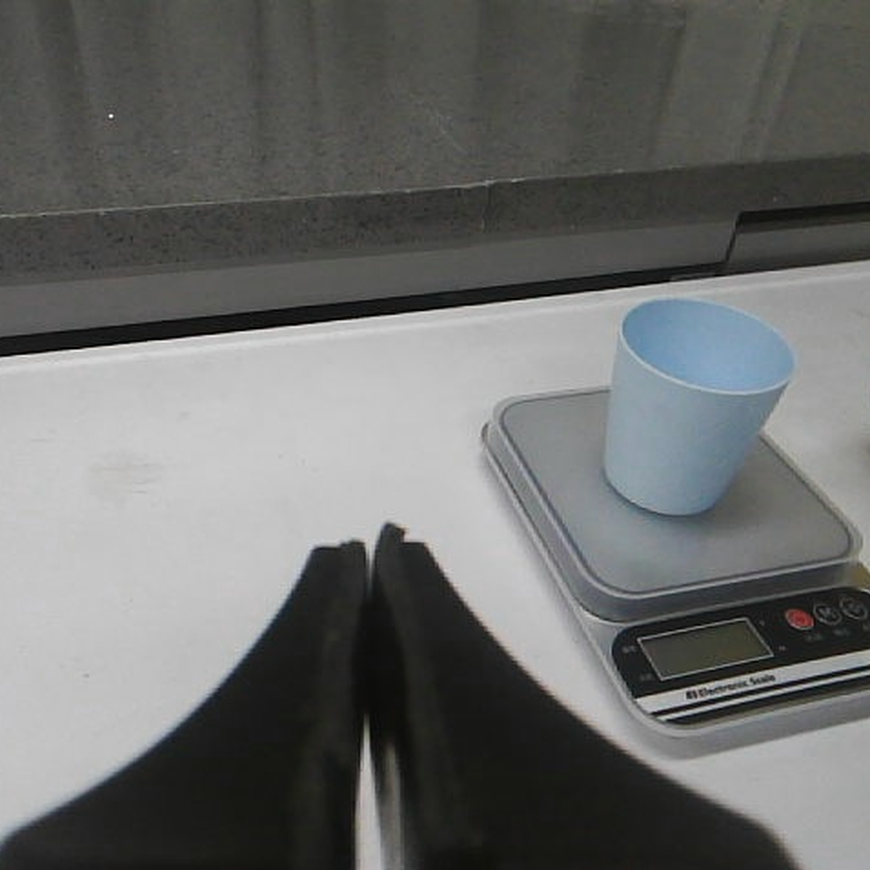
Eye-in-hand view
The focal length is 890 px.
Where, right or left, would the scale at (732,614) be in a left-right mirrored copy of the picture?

left

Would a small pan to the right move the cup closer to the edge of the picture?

no

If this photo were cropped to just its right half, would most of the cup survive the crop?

yes

